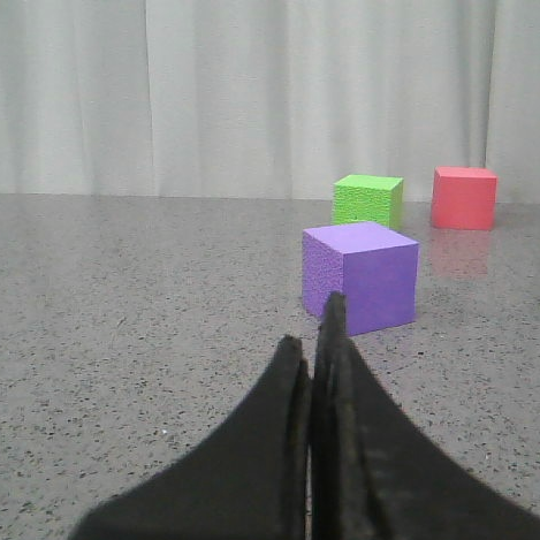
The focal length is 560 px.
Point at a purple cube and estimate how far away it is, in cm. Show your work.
Position in the image: (365, 261)
Edges: (303, 278), (416, 278)
Apparent size = 416 - 303 = 113 px
Real size: about 8.1 cm
Depth = focal length * real size / apparent size = 560 * 8.1 / 113 = 40.1 cm
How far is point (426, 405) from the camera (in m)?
0.30
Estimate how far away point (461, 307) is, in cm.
42.8
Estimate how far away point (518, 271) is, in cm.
50.9
